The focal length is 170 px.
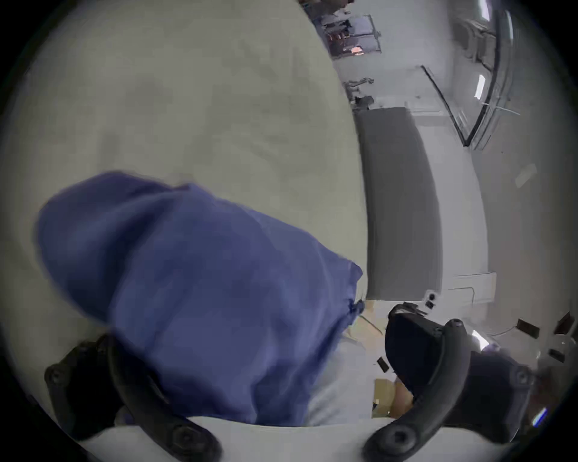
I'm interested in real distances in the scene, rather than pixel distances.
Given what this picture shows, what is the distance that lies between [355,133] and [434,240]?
0.946 metres

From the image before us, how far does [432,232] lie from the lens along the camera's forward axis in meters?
0.817

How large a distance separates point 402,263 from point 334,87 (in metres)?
1.059

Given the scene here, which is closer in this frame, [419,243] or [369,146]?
[419,243]

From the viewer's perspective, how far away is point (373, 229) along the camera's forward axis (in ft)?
3.264

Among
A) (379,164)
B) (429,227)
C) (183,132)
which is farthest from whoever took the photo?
(379,164)

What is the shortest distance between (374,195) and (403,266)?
489 mm

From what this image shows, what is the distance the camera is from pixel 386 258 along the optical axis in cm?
92.8

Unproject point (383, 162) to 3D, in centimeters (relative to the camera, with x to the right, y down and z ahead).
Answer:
(65.3, -48.4, 101.9)

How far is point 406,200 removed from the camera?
36.19 inches

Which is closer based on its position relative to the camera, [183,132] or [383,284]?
[183,132]

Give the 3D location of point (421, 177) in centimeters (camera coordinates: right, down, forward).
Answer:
(87.9, -36.2, 89.1)

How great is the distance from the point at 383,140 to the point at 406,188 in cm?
41.2

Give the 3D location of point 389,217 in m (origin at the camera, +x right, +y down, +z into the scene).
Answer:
(0.631, -0.092, 0.957)

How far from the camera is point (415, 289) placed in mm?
812

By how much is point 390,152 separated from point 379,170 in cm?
18.6

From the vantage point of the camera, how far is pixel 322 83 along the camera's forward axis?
419 millimetres

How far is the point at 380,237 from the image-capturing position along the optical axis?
96.8cm

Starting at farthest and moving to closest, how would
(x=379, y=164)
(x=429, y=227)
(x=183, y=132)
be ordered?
(x=379, y=164), (x=429, y=227), (x=183, y=132)

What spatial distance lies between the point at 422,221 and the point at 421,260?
0.803 feet

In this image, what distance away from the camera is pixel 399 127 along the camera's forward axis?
98.9cm

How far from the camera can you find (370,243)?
3.255ft

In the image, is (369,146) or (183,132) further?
(369,146)
